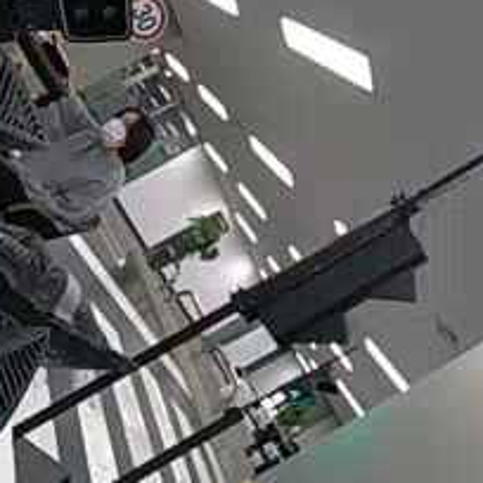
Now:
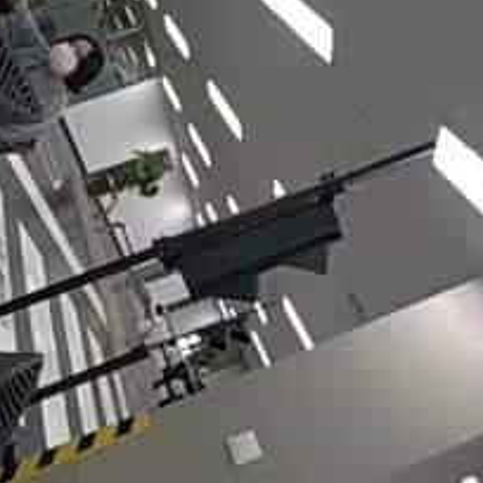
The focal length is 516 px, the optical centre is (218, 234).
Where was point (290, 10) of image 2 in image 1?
[320, 51]
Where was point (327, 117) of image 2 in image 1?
[378, 145]
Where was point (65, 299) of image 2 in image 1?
[145, 373]
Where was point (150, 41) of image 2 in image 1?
[187, 112]
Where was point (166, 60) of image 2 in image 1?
[206, 126]
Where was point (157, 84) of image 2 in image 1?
[200, 150]
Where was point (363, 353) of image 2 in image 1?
[475, 382]
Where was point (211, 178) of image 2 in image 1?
[269, 231]
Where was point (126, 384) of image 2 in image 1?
[219, 454]
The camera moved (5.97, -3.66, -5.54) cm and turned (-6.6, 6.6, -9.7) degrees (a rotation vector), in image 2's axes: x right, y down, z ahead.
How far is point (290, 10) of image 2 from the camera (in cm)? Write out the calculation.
In image 1: (320, 51)
Lens distortion: small
Corrected for the turn = (320, 51) rotated by (6.6, -6.6, 9.7) degrees = (298, 1)
Shift in y = 1 - 10 = -9 px, too small to triangulate
Depth ≈ 386.6 cm
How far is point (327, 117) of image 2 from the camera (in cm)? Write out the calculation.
In image 1: (378, 145)
Lens distortion: small
Corrected for the turn = (378, 145) rotated by (6.6, -6.6, 9.7) degrees = (335, 110)
Shift in x = 335 - 327 = 8 px, too small to triangulate
Depth ≈ 411.3 cm
